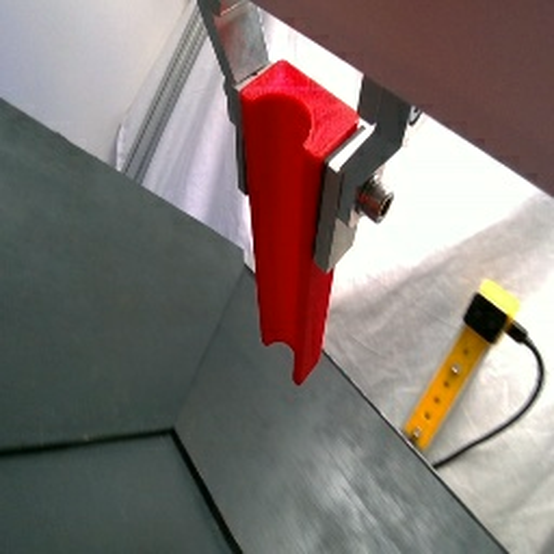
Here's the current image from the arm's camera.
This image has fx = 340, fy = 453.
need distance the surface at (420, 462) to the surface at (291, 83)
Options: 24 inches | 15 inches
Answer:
15 inches
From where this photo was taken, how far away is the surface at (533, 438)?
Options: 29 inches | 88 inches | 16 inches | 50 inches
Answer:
16 inches
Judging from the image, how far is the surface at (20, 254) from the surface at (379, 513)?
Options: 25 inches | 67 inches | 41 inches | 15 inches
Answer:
15 inches
